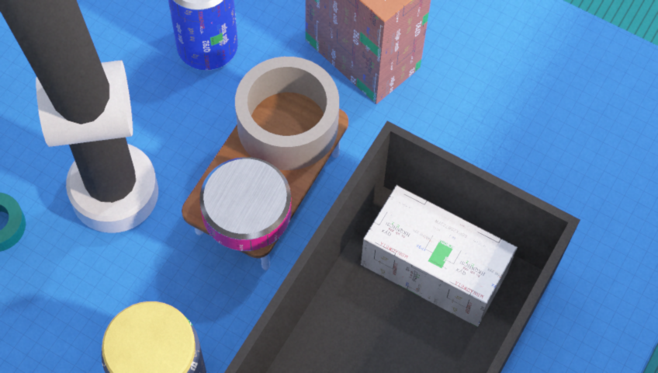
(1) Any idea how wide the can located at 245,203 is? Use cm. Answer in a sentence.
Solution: My estimate is 8.3 centimetres.
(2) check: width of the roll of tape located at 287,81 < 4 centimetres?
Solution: No
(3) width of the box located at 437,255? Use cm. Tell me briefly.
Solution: Around 8.6 centimetres, I'd say.
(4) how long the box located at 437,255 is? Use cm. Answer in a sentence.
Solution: I'd guess 13.1 centimetres.
